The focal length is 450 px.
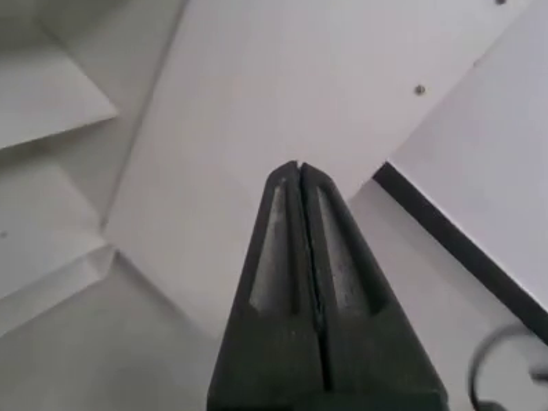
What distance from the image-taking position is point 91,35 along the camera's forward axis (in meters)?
0.297

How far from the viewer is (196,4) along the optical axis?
25.9cm

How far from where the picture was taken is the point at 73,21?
290 mm

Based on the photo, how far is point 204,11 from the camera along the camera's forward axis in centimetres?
25.9

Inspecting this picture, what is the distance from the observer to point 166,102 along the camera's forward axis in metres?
0.292
